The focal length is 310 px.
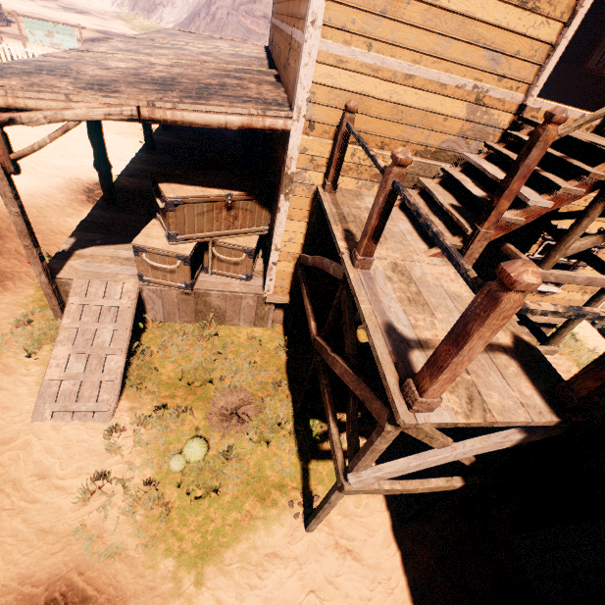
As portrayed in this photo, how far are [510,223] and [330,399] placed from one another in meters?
2.95

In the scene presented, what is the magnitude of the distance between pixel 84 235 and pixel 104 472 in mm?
4720

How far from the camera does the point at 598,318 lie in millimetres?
1734

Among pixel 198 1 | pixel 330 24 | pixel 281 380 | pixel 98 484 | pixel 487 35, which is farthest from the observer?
pixel 198 1

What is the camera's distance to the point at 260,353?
647 cm

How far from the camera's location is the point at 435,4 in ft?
12.0

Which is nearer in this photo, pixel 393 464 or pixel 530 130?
pixel 393 464

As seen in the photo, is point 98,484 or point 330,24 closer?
point 330,24

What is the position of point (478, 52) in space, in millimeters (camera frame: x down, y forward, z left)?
(-3202, 4036, -2266)

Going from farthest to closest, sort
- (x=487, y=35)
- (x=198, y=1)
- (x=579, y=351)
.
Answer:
1. (x=198, y=1)
2. (x=579, y=351)
3. (x=487, y=35)

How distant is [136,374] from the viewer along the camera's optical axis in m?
5.50

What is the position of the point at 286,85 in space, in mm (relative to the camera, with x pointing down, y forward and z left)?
(-3671, 5372, 263)

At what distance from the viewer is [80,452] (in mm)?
4523

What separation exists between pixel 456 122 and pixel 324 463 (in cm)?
559

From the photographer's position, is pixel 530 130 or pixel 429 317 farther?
pixel 530 130

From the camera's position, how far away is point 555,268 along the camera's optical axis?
8534 mm

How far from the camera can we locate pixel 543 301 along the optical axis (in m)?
7.50

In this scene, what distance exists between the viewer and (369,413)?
584 cm

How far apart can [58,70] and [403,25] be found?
516cm

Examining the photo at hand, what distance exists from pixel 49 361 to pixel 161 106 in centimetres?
424

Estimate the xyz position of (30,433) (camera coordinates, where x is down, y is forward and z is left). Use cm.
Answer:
(191, 456, 393)

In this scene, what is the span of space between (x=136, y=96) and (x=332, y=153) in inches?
106

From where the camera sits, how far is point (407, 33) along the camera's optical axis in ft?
12.6
